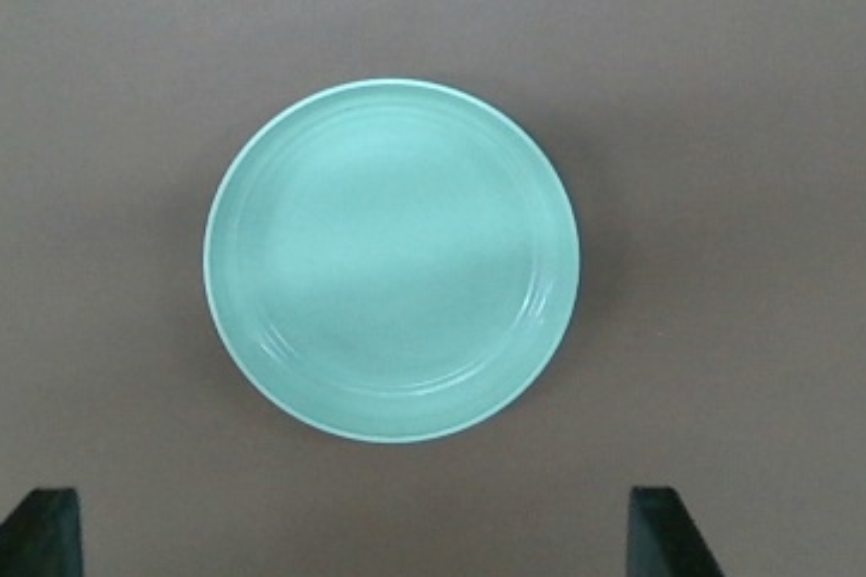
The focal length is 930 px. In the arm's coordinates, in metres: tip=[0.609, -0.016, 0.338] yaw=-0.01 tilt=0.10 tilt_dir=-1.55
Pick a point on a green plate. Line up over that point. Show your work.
Green plate: at (391, 266)
Spot straight below the gripper: (395, 154)
Error right in the picture ≈ -0.003 m
Error up in the picture ≈ -0.062 m
Picture right, in the arm's axes = (cos(yaw), sin(yaw)) = (cos(-0.01), sin(-0.01)) = (1.000, -0.010)
Picture up, in the arm's axes = (-sin(yaw), cos(yaw)) = (0.010, 1.000)
Move = error right * picture right + error up * picture up = -0.003 * (1.000, -0.010) + (-0.062) * (0.010, 1.000) = (-0.004, -0.062) m
Goal = tip + move = (0.609, -0.016) + (-0.004, -0.062) = (0.605, -0.078) m
Length of the move = sqrt((-0.004)^2 + (-0.062)^2) = 0.062 m
Lined up already (within 0.02 m)? 0.062 >= 0.02, so no
